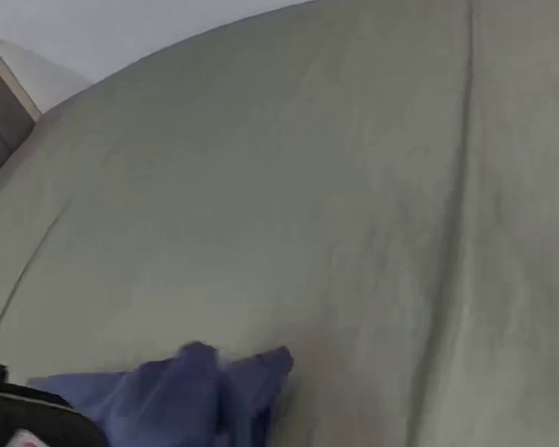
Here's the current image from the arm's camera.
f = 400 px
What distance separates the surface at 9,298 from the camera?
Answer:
42.5 centimetres.
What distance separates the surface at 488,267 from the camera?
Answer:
23.3 centimetres.
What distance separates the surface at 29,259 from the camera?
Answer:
46.5 centimetres.
